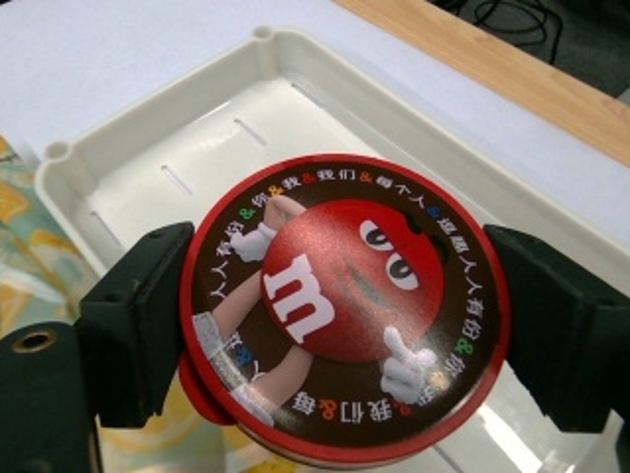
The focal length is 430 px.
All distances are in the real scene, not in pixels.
### Give me the direct distance from point 445,44 to point 268,36.
Looks like 17.4 cm.

### Point 111,207: how much farther than point 132,286?
20.3 cm more distance.

### In terms of distance from the camera, does point 422,233 exceed point 371,93?
no

### Along the viewing direction, how far away is point 445,44?
About 38.8 cm from the camera.

